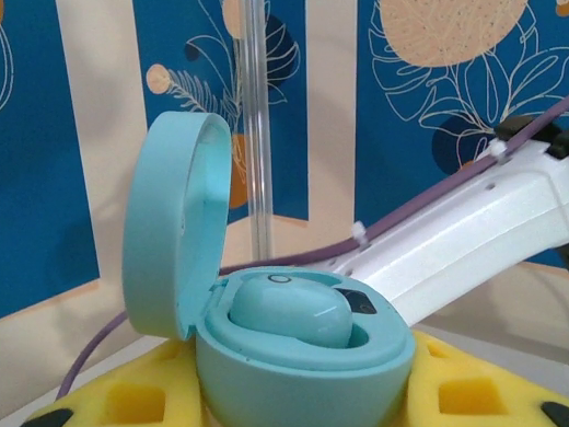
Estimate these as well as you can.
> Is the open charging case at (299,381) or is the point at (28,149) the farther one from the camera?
The point at (28,149)
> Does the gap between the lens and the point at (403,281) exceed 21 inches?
No
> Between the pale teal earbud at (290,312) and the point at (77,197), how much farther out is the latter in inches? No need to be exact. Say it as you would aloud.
Twenty-three inches
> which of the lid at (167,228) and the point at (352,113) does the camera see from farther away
The point at (352,113)
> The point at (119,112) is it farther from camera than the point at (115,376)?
Yes
